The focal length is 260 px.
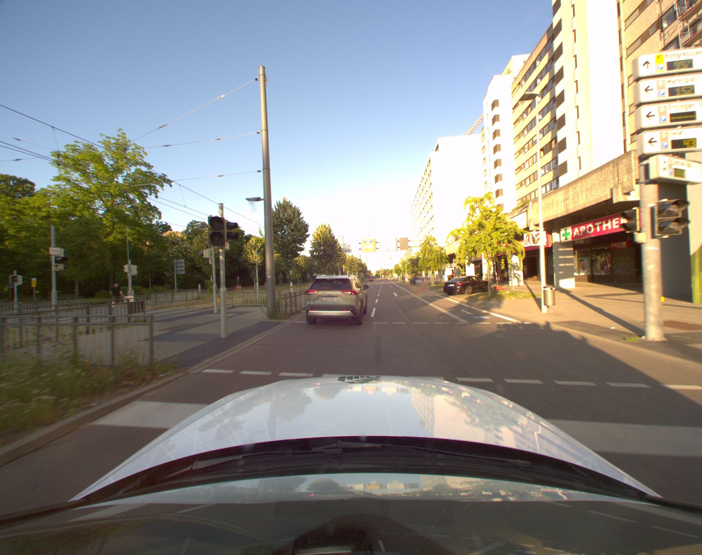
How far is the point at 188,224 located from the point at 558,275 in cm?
4859

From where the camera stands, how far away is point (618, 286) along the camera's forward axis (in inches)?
732

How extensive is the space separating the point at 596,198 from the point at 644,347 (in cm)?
1188

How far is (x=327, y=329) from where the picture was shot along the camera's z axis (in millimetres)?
8279

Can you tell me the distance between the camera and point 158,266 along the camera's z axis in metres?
36.6

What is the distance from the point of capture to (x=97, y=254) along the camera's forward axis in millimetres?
27859

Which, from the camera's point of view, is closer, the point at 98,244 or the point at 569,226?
the point at 569,226

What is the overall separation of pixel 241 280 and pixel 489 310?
55527 mm

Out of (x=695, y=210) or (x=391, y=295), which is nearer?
(x=695, y=210)

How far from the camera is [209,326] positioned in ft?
29.9

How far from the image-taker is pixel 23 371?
393cm

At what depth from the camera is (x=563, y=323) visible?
27.7 feet

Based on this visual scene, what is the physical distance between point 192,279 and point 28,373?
151 feet

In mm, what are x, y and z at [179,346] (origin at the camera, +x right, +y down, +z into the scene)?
(-4317, 1703, 6436)

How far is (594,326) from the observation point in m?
7.75

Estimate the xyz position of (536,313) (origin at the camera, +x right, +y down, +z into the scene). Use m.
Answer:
(7.16, 1.49, 10.43)

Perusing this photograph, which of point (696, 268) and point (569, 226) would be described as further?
point (569, 226)

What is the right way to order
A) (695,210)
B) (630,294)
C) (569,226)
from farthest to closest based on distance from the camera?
(569,226)
(630,294)
(695,210)

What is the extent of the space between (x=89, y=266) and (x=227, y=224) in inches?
1329

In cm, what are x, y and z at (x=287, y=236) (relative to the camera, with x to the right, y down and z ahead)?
(-448, -254, 1715)

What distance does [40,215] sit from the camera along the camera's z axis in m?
28.3

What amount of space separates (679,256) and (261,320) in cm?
1887

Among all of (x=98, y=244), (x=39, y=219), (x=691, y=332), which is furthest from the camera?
(x=39, y=219)
